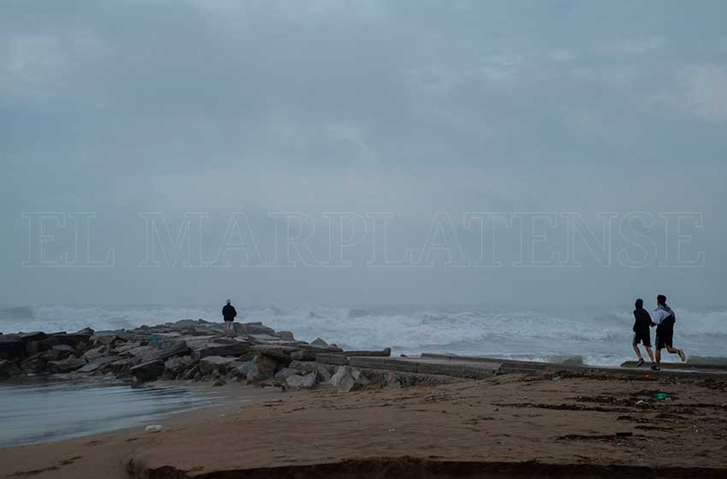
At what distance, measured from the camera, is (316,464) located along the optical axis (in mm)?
4531

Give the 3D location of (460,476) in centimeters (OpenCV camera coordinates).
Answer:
(67, 163, 462)

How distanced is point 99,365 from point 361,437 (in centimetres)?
1627

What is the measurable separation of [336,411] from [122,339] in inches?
698

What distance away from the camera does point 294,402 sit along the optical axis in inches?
422

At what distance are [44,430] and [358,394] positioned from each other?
15.8 ft

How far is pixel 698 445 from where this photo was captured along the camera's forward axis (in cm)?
538

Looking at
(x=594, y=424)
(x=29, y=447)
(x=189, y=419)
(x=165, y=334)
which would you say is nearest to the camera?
(x=594, y=424)

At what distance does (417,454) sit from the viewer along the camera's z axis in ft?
15.8

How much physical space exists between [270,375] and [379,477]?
1143cm

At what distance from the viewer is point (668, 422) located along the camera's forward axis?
661 cm

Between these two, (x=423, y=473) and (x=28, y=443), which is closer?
(x=423, y=473)

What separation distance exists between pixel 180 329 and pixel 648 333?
18.2 meters

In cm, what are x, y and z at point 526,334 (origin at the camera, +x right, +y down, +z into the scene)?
(1057, 617, 4347)

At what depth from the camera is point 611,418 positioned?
6801 millimetres

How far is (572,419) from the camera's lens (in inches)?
263

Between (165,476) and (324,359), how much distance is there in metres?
11.1

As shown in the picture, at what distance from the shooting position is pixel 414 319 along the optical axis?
4978 centimetres

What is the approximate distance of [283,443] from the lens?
207 inches

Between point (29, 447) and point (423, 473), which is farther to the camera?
point (29, 447)

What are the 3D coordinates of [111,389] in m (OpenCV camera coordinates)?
(-5.90, 3.51, 15.68)

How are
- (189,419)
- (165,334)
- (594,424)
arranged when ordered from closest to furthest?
(594,424) < (189,419) < (165,334)

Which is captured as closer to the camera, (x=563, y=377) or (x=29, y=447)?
(x=29, y=447)
